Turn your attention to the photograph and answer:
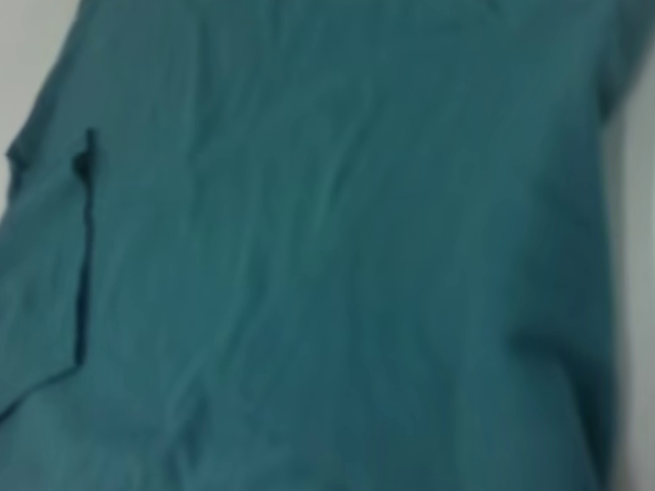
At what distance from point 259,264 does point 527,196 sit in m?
0.135

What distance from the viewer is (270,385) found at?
0.330 metres

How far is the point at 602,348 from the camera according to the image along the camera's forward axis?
0.794 feet

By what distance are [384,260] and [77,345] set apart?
0.215 m

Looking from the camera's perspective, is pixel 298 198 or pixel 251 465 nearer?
pixel 251 465

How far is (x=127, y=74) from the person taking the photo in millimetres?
552

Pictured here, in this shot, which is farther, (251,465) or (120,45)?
(120,45)

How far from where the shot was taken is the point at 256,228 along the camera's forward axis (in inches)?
14.91

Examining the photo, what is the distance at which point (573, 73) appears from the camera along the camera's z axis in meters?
0.278

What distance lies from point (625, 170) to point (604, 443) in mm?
83

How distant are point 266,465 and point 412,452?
68 millimetres

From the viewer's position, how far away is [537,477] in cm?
23.4

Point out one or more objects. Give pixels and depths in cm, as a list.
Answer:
- shirt (341, 251): 33.1 cm

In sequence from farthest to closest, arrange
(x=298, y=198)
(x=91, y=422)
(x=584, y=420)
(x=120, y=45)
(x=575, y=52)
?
(x=120, y=45) > (x=91, y=422) > (x=298, y=198) > (x=575, y=52) > (x=584, y=420)

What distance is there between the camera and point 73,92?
1.990 feet

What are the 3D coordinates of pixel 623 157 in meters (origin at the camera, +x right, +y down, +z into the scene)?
(0.092, -0.027, 0.264)

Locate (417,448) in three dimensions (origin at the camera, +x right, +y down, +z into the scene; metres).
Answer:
(0.029, 0.064, 0.269)

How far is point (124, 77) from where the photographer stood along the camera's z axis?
1.811ft
